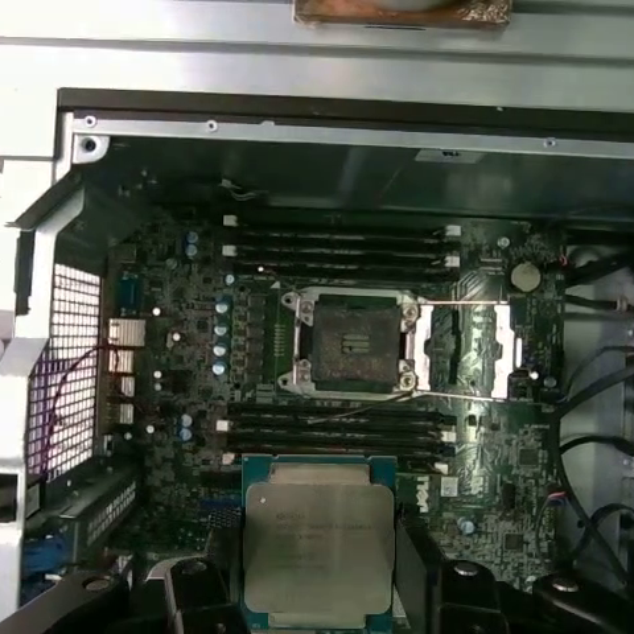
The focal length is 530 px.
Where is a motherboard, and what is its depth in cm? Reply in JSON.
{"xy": [311, 330], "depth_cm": 35.7}
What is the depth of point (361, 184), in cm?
29.0
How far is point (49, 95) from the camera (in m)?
0.211
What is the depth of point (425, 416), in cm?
35.4
